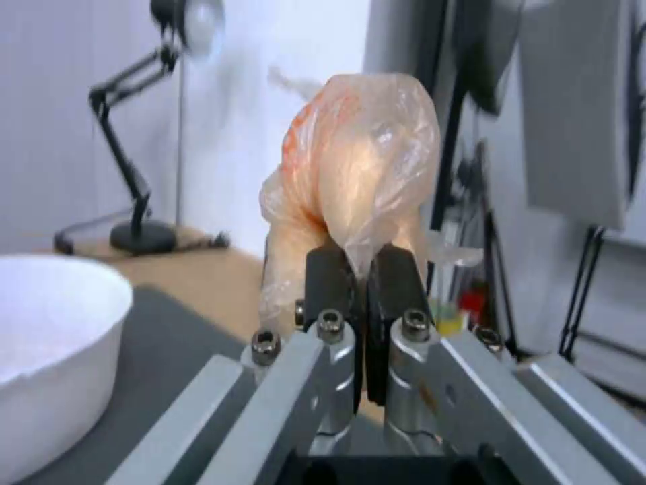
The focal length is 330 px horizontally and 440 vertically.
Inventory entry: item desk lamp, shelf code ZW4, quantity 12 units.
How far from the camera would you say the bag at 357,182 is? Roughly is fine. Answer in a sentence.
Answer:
The bag at 357,182 lies at roughly 5 in from the camera.
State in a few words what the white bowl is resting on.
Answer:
a dark grey mat
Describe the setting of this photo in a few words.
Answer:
an indoor workspace with a tabletop
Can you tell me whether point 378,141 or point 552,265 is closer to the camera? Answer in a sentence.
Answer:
Between point 552,265 and point 378,141, the nearer to the camera turns out to be point 378,141.
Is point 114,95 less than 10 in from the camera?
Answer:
No.
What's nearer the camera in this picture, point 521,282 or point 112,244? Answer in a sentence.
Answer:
Between point 521,282 and point 112,244, the one that comes first in depth is point 112,244.
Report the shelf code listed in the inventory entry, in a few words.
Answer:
shelf code ZW4
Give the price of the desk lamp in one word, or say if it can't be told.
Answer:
Unknown
